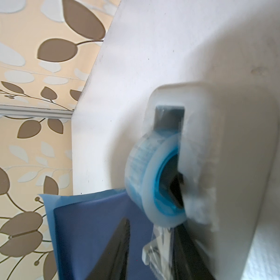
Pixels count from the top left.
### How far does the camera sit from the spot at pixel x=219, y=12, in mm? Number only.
106

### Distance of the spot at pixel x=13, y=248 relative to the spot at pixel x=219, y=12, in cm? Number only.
90.6

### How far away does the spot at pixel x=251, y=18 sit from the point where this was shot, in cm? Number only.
8.9

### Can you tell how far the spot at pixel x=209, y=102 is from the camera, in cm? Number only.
5.9

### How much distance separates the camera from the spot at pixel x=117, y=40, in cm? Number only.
26.5

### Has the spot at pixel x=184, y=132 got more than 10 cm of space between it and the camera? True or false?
False.

